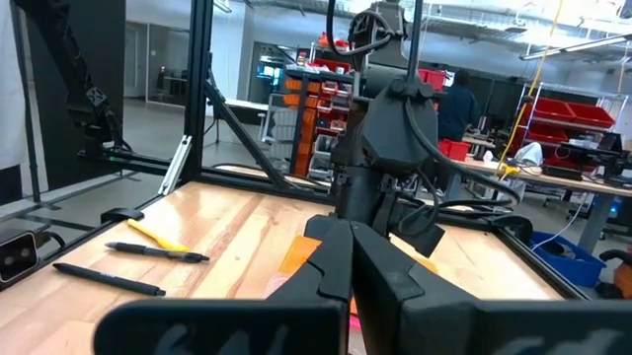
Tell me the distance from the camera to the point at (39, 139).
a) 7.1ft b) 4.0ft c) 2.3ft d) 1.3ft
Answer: a) 7.1ft
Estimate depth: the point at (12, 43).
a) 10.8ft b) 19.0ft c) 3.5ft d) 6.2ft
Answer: d) 6.2ft
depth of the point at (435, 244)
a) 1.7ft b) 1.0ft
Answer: b) 1.0ft
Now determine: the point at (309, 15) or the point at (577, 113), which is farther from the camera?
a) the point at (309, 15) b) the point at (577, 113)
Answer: a) the point at (309, 15)
